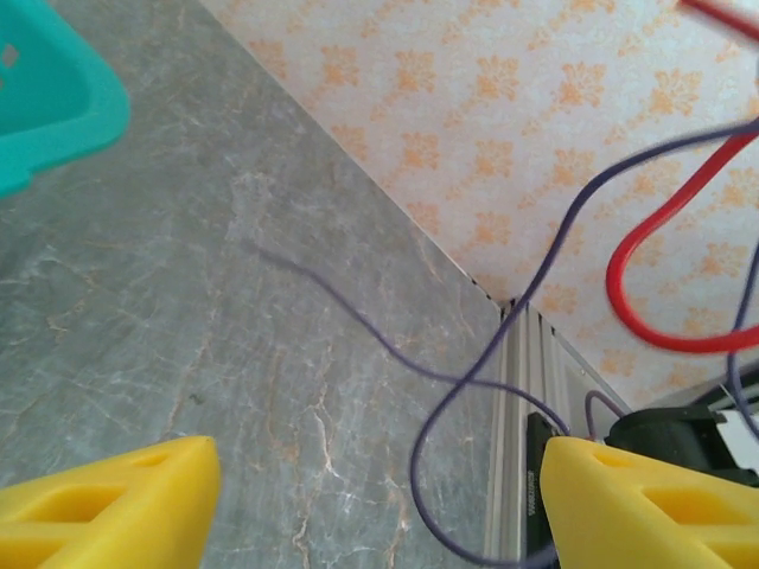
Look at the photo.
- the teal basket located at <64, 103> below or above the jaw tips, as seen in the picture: above
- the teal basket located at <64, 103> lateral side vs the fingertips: left
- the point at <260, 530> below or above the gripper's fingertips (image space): below
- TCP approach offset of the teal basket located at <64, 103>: 11.3 cm
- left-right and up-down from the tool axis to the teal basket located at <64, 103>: 11.8 cm to the left / 5.8 cm up
